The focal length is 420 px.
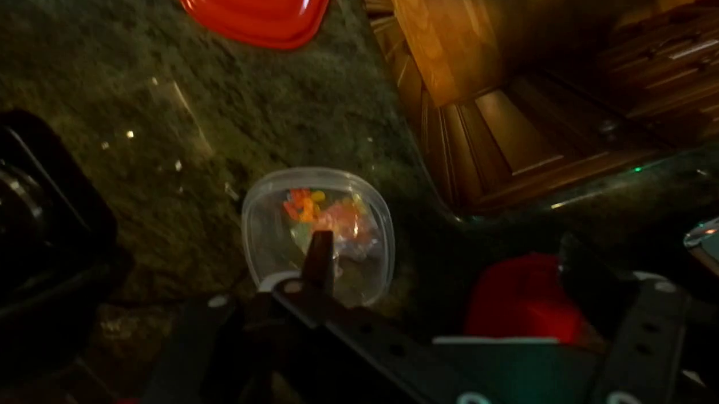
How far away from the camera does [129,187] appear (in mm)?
566

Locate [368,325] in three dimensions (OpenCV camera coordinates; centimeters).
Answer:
(0.2, 2.7, 9.2)

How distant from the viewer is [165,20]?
464mm

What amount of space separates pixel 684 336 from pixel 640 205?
0.432 metres

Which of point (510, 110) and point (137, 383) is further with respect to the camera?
point (510, 110)

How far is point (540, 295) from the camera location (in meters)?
0.501

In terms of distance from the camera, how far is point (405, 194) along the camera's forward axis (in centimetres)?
49.8

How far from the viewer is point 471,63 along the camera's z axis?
1200 mm

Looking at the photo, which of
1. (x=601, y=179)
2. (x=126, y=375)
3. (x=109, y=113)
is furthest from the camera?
(x=126, y=375)

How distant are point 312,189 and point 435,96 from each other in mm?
897

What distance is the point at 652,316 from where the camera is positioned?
9.4 centimetres

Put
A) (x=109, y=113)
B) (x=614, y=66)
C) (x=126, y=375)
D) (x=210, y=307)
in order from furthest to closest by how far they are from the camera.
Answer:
(x=614, y=66), (x=126, y=375), (x=109, y=113), (x=210, y=307)

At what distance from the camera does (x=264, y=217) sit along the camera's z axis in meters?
0.476

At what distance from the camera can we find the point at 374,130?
47.4 centimetres

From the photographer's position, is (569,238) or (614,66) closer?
(569,238)

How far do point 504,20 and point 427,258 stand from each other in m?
0.898

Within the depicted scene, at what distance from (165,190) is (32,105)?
191 millimetres

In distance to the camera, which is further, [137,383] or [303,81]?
[137,383]

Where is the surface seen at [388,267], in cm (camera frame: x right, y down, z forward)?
(3.1, 6.9, 44.3)

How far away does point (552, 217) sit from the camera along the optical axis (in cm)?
47.5

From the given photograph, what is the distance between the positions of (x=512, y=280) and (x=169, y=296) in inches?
19.27

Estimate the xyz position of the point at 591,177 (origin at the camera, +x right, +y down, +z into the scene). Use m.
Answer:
(0.267, -0.029, 0.481)
